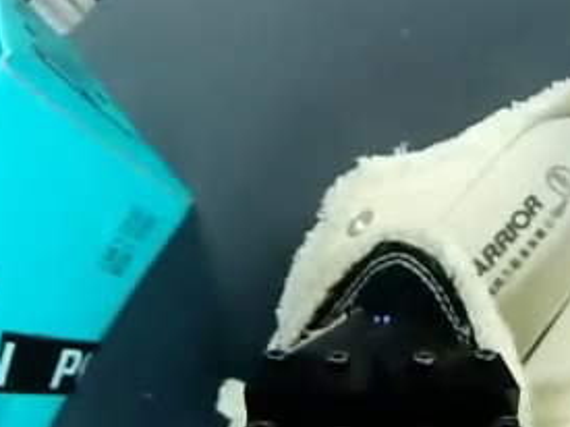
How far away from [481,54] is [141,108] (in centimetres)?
27.2

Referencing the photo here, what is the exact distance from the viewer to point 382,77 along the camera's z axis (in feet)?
0.849

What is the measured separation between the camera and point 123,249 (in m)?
0.262

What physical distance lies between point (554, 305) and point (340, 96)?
17.9cm

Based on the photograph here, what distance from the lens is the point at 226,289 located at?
0.832 ft

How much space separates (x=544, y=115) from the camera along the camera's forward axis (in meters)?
0.162

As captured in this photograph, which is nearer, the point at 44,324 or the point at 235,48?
the point at 44,324

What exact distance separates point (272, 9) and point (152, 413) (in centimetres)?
31.1

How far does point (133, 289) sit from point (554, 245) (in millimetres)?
253

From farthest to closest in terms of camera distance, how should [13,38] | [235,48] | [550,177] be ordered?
[235,48]
[13,38]
[550,177]

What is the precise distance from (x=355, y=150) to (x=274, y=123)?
0.205 feet

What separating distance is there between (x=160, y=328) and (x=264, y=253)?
8.6 centimetres

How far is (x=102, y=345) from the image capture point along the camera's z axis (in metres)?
0.283

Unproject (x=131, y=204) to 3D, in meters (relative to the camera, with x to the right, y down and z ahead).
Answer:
(-0.091, -0.003, 0.249)

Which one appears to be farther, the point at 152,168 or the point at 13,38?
the point at 152,168

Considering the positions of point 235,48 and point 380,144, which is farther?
point 235,48

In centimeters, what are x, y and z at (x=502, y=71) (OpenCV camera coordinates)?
(12.5, -8.2, 22.3)

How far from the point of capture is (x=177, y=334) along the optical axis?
258 mm

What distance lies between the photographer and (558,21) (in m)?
0.216

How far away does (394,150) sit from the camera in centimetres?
23.7

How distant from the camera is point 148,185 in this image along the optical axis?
0.250 m

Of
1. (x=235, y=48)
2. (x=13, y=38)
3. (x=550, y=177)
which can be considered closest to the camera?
(x=550, y=177)

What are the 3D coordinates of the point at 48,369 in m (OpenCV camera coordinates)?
(-0.169, 0.111, 0.261)
